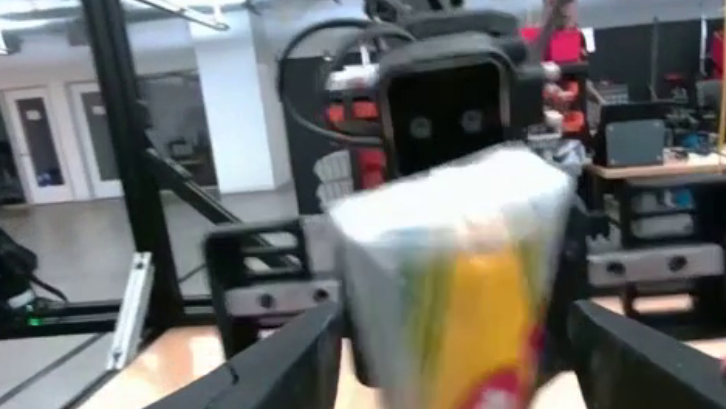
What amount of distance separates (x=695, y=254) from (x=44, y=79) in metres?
5.657

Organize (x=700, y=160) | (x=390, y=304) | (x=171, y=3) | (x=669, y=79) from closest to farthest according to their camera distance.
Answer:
(x=390, y=304) → (x=700, y=160) → (x=669, y=79) → (x=171, y=3)

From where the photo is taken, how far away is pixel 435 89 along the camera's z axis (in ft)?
0.567

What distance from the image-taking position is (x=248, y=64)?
5.046m

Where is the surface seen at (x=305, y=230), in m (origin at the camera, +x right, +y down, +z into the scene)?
(-0.020, 0.009, 0.182)

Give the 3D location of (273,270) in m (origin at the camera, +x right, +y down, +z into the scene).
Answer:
(-0.033, 0.024, 0.187)

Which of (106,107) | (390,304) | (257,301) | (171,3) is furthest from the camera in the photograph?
(171,3)

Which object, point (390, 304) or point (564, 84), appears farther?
point (564, 84)

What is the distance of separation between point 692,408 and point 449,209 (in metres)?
0.042

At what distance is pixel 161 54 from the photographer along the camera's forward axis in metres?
5.013

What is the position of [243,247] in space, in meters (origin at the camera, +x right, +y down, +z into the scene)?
(-0.043, 0.016, 0.186)

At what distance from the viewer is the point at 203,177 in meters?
5.211

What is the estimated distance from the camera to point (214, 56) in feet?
16.499

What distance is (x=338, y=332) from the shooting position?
100 mm

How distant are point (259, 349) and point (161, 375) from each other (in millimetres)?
537

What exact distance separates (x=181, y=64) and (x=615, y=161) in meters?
4.269

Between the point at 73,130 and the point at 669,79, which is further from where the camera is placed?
the point at 73,130

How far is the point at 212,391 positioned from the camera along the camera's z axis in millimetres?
66

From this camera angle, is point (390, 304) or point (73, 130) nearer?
point (390, 304)

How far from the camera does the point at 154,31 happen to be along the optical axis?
195.75 inches

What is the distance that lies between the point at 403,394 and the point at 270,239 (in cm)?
12.1

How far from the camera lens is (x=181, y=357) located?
58.8 cm
